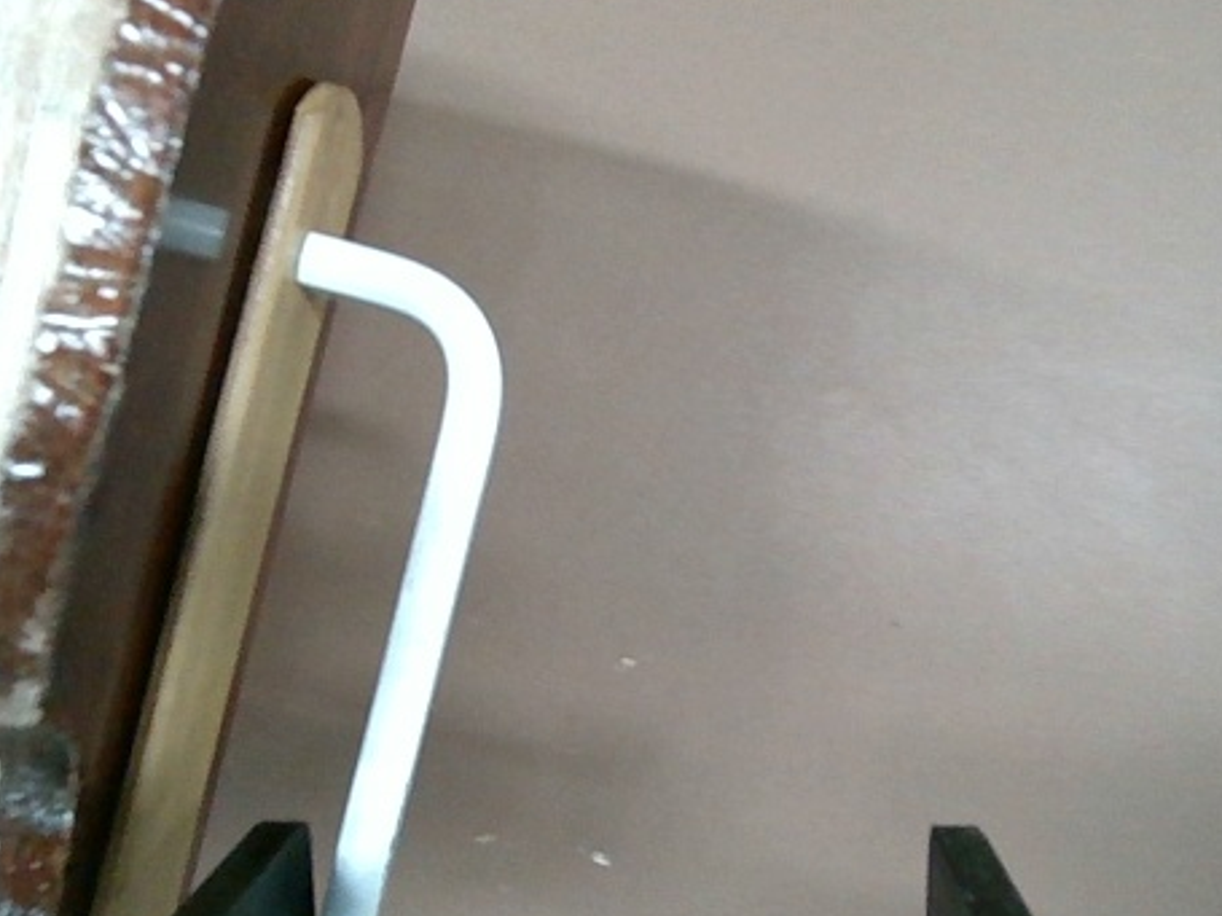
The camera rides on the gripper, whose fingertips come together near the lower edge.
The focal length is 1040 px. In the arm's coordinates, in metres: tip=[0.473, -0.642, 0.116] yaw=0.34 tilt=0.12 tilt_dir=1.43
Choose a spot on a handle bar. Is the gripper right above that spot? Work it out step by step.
Handle bar: pixel (425, 611)
Going straight down, the gripper lands at: (626, 723)
Error right in the image ~ -0.024 m
Error up in the image ~ 0.046 m
Image right, in the arm's axes = (cos(yaw), sin(yaw)) = (cos(0.34), sin(0.34)) = (0.943, 0.333)
Image up, in the arm's axes = (-sin(yaw), cos(yaw)) = (-0.333, 0.943)
Move = error right * image right + error up * image up = -0.024 * (0.943, 0.333) + 0.046 * (-0.333, 0.943) = (-0.038, 0.035) m
Goal = tip + move = (0.473, -0.642) + (-0.038, 0.035) = (0.435, -0.607) m
Length of the move = sqrt((-0.038)**2 + 0.035**2) = 0.052 m
Lined up (within 0.02 m)? 0.052 >= 0.02, so no
